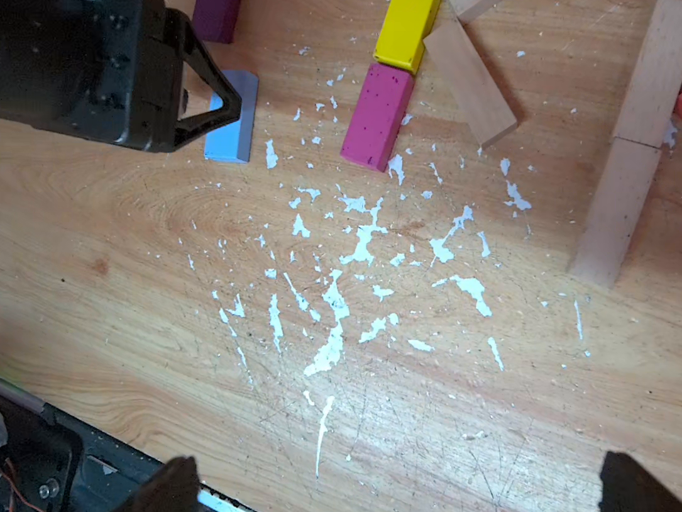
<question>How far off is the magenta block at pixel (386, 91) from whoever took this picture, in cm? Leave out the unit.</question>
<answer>27.3</answer>
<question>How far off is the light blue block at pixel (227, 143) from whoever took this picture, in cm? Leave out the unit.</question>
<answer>31.1</answer>
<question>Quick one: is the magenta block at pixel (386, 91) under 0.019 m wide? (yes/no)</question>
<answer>No</answer>
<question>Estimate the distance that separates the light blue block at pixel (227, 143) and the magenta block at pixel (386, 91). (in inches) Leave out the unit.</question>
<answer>5.0</answer>
